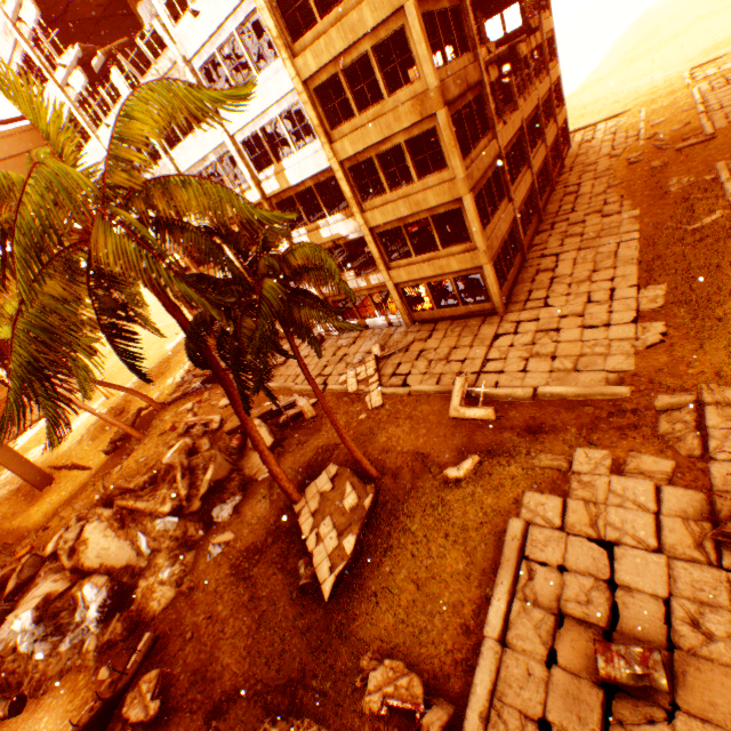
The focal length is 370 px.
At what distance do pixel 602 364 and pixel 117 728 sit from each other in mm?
17294

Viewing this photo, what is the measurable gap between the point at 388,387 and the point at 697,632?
11737mm

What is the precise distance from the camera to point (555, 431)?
1129 centimetres

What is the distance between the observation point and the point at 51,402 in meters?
7.55

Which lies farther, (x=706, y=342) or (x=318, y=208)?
(x=318, y=208)

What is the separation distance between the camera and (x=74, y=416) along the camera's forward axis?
35719mm

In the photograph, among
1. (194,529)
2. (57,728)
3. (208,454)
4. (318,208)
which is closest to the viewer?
(57,728)

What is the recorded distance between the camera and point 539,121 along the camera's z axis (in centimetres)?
2348

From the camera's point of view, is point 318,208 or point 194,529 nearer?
point 194,529

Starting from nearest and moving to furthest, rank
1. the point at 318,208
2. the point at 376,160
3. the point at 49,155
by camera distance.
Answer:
the point at 49,155, the point at 376,160, the point at 318,208

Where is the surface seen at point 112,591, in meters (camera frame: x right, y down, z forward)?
(-8.58, 7.65, 12.40)

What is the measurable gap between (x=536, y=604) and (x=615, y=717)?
180 centimetres

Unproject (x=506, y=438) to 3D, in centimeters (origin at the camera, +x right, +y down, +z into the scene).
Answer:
(453, 233, 1175)

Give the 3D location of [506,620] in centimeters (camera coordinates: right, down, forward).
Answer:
(284, 513, 735)

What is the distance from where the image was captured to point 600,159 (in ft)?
87.6

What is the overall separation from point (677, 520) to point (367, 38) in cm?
1622

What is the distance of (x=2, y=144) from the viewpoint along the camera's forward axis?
24.1m

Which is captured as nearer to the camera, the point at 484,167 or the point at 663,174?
the point at 484,167

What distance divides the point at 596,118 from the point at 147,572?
53012 mm

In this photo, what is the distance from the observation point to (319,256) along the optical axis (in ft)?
28.0

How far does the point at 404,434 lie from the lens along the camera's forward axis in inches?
540

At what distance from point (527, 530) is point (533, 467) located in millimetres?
1823

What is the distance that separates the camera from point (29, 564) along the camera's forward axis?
15.1 meters
